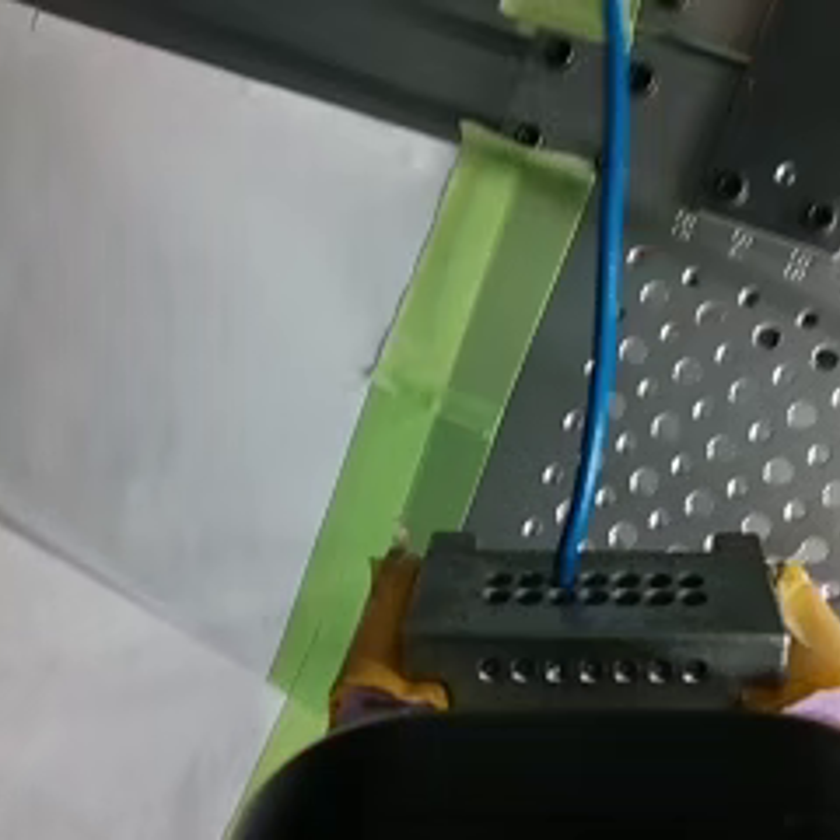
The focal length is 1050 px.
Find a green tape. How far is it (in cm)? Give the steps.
Pixel: (516, 197)
Edges: (348, 455), (470, 499)
Size in the image = sqrt((470 - 348)^2 + (499 - 455)^2) = 130 px
Physical size: about 4.9 cm
Distance from the camera = focal length * physical size / size in the image = 1050 * 4.9 / 130 = 39.6 cm
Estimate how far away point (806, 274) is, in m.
0.340
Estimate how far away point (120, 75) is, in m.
0.405
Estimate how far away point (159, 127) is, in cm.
40.1
